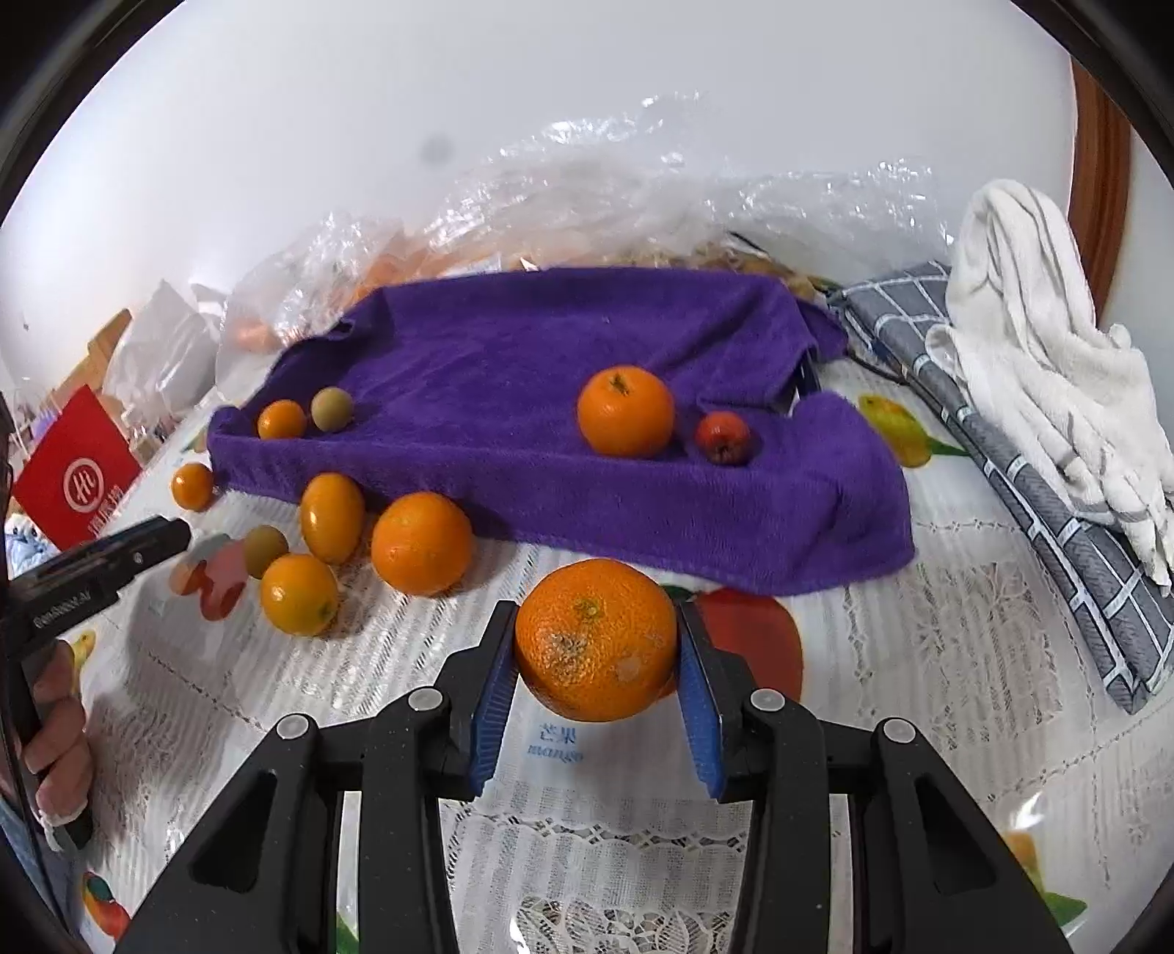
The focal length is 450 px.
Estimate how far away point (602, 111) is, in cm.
28.5
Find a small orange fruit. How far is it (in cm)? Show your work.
Location: (596, 627)
Edges: (514, 639), (677, 639)
Size in the image = 677 - 514 = 163 px
Physical size ≈ 3.8 cm
Depth = focal length · physical size / size in the image = 450 · 3.8 / 163 = 10.5 cm
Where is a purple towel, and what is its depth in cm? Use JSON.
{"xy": [462, 376], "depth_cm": 26.4}
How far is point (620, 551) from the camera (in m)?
0.165
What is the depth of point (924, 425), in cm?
20.9
